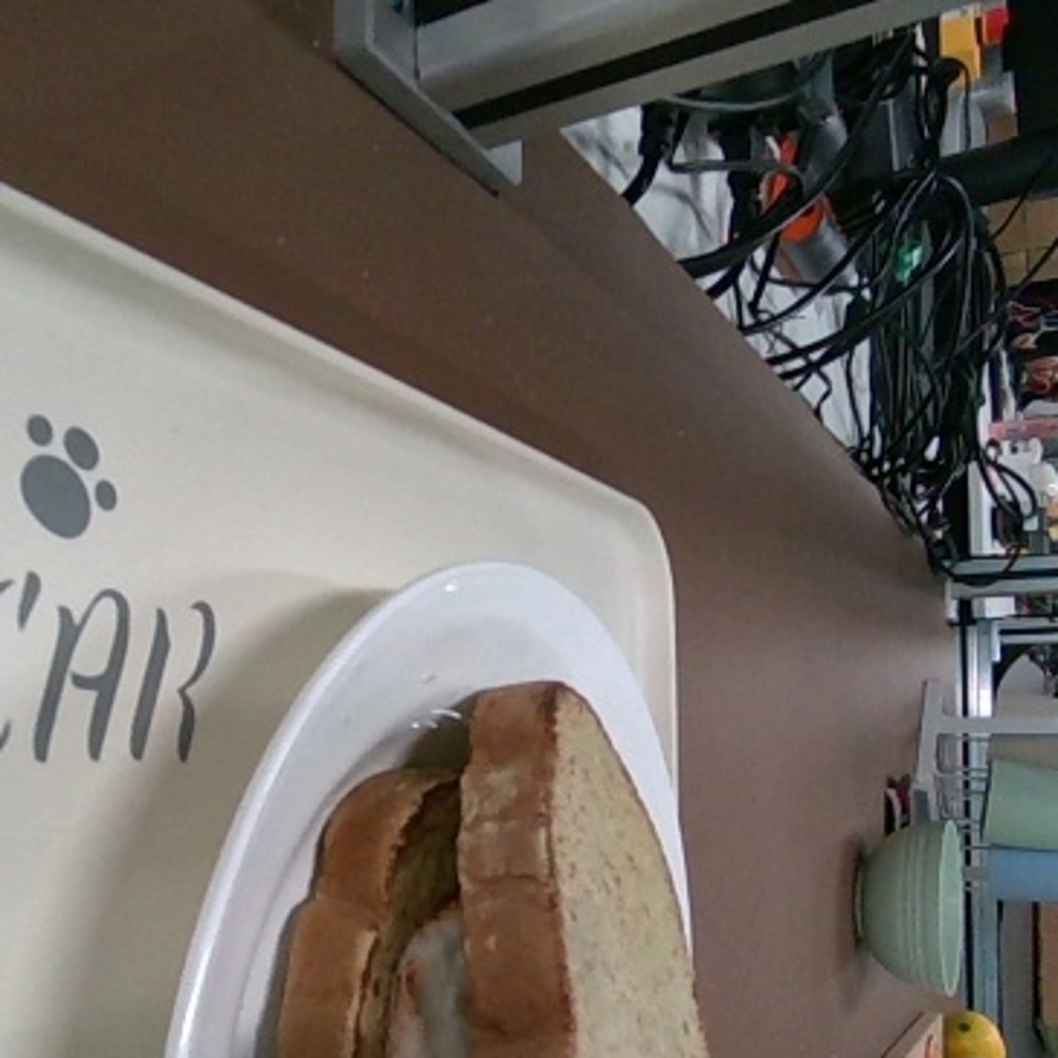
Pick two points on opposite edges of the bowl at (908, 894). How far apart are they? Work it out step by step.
Physical size ≈ 10.4 cm
Edge pixels: (910, 827), (910, 981)
Apparent size = 981 − 827 = 154 px
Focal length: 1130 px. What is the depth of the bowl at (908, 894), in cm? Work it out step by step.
Distance = focal length × physical size / apparent size = 1130 × 10.4 / 154 = 76.3 cm
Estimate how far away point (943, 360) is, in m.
0.96
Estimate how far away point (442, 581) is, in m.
0.22
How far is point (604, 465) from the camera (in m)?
0.39
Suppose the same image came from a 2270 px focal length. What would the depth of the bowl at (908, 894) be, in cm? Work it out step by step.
Distance = focal length × physical size / apparent size = 2270 × 10.4 / 154 = 153.3 cm
